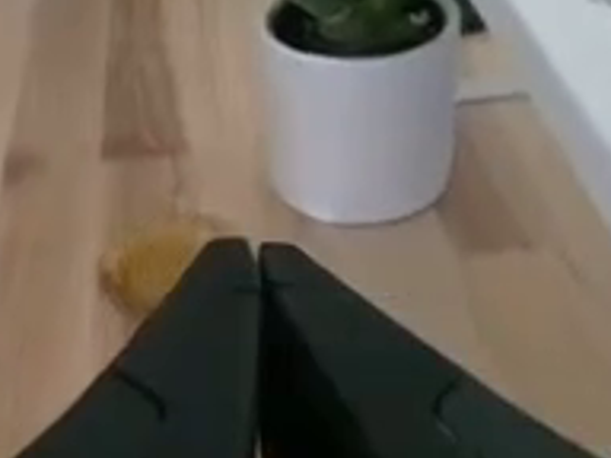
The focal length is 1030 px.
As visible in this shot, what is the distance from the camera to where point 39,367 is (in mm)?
350

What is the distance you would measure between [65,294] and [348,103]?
0.124 metres

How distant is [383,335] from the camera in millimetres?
84

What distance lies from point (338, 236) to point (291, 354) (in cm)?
31.6

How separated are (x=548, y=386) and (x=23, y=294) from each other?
0.600 feet

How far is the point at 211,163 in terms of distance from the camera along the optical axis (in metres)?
0.439

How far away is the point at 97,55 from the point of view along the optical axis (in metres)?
0.516

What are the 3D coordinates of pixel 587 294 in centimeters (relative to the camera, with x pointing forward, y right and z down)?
(37.5, 9.4, 2.1)

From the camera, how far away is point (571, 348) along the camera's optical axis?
1.167 feet

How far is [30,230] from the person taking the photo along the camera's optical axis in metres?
0.406

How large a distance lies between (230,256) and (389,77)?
272 millimetres

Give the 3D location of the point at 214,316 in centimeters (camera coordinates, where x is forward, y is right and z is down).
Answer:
(8.5, -0.8, 0.7)

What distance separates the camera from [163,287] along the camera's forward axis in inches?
9.75

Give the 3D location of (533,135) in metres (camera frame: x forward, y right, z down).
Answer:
(0.450, 0.093, -0.040)

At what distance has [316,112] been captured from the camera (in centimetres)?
37.7

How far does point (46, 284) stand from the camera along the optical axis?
38.2cm
